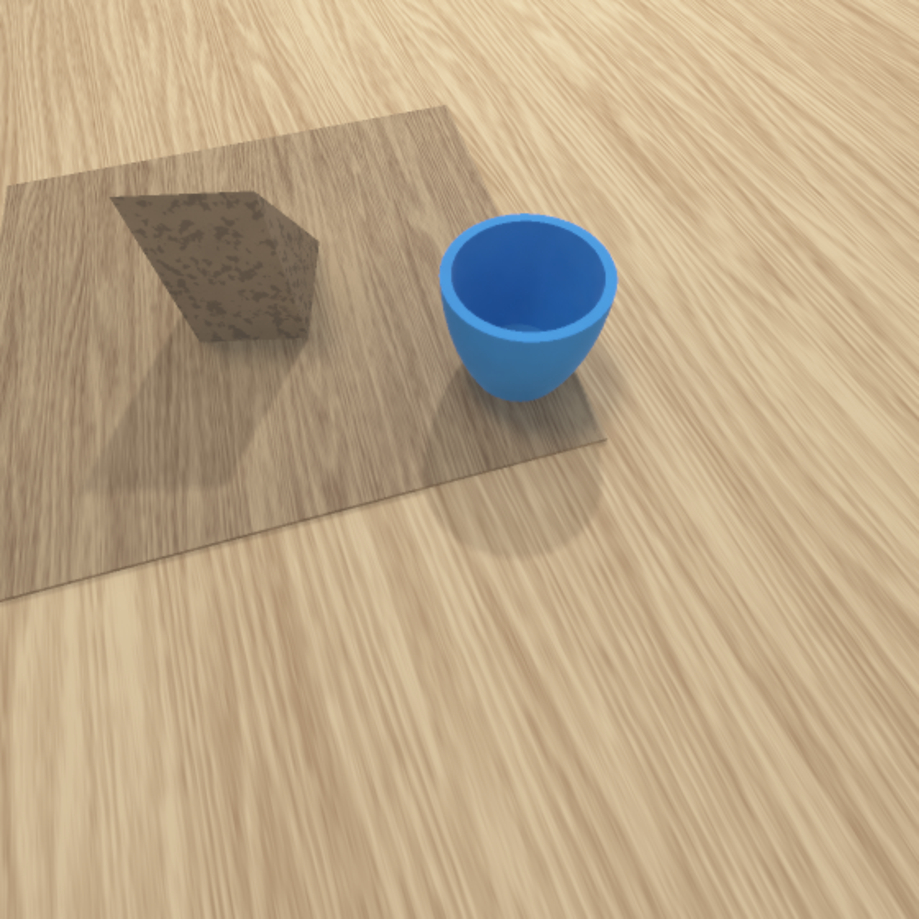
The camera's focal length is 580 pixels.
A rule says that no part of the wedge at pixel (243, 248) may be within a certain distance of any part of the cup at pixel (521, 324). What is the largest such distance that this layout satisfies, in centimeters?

6.8

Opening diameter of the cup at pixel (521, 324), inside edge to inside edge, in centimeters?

5.9

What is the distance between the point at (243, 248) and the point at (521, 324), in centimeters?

12.5

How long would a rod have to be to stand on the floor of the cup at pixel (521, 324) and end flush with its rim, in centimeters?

5.0

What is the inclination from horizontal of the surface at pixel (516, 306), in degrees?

71

